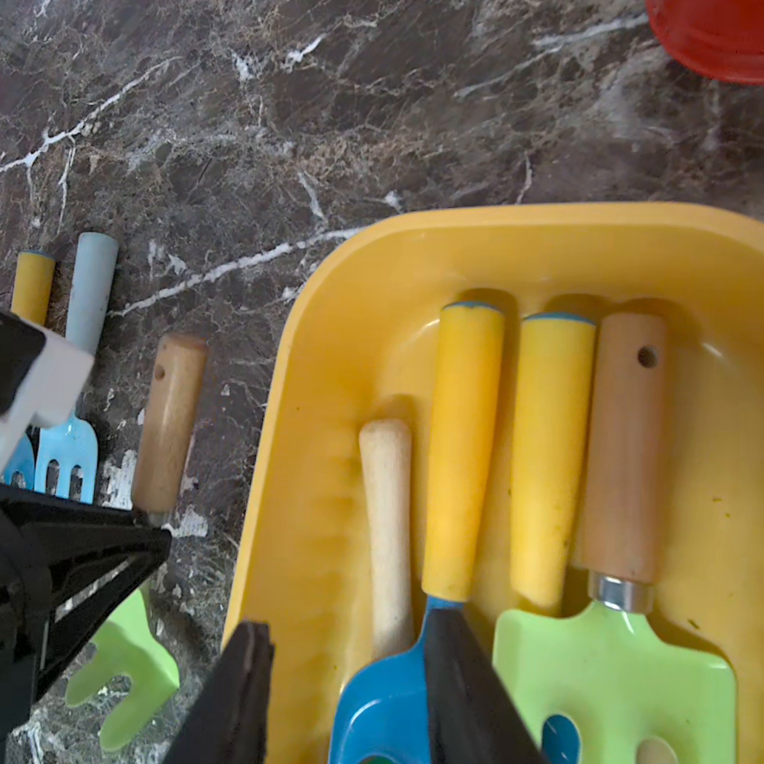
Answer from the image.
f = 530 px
- From which side should air be blown at the wooden handle at pixel x=183, y=351 to move it away from the photo's middle, right or left?
- right
- Tallying items from right to left across the image, does the yellow handle at pixel x=471, y=325 get tallied before the wooden handle at pixel x=183, y=351?
- yes
